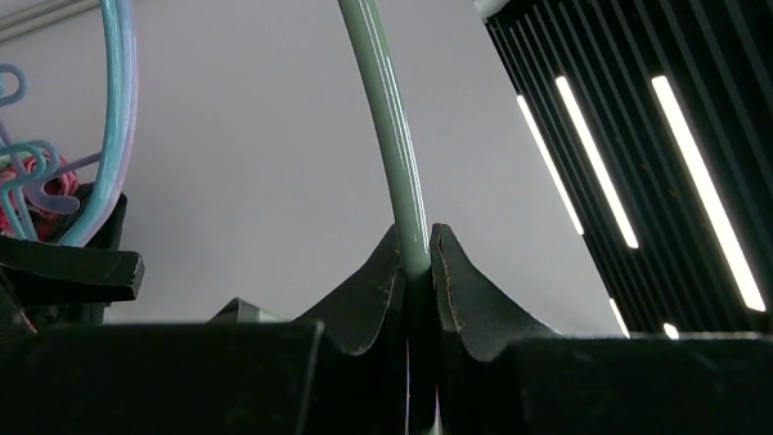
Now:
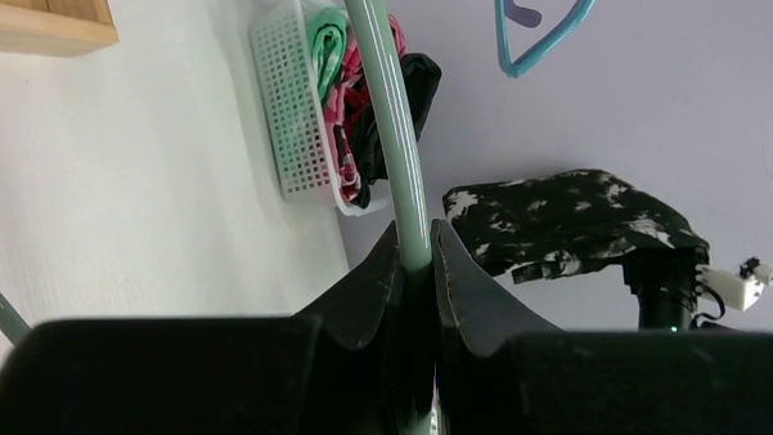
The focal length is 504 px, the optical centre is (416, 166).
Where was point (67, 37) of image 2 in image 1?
out of view
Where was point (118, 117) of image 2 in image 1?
out of view
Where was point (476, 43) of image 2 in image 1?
[178, 151]
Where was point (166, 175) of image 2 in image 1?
out of view
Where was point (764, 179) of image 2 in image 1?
[461, 224]
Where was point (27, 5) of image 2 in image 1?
out of view
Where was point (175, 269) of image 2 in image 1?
out of view
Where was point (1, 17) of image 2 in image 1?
out of view
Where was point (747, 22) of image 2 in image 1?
[416, 96]
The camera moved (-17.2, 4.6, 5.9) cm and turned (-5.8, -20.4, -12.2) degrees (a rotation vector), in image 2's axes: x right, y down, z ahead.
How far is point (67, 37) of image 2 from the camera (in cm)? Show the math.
Match in image 1: out of view, so can't triangulate
Depth: about 39.0 cm
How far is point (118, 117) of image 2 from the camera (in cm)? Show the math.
Match in image 1: out of view, so can't triangulate
Depth: about 48.0 cm
